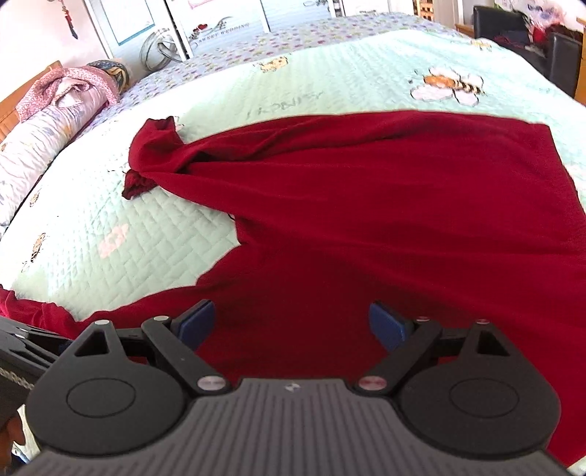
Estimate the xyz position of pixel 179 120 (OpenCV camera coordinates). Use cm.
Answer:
(-23.4, -24.2, 48.1)

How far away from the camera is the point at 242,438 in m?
0.041

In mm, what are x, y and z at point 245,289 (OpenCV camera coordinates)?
(-34, 33, 181)

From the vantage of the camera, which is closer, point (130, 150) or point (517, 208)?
point (517, 208)

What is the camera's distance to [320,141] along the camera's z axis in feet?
0.885

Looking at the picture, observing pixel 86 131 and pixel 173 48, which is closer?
pixel 86 131

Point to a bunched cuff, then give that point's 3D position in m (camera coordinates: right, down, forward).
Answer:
(146, 161), at (-0.191, -0.101, 0.304)

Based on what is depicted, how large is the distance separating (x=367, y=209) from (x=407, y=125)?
0.122 meters

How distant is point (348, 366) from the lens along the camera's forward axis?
13.4cm

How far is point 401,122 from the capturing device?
9.78 inches

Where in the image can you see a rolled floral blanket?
(55, 121)

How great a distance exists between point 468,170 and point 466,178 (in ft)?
0.045

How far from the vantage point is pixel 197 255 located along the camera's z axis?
23.4 cm

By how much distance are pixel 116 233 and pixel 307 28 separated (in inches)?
44.17

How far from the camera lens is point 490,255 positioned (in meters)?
0.156

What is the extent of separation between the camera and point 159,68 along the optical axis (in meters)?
1.820

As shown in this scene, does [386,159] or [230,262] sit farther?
[386,159]

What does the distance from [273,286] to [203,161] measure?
17.6 cm

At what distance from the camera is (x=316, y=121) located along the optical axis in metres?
0.281
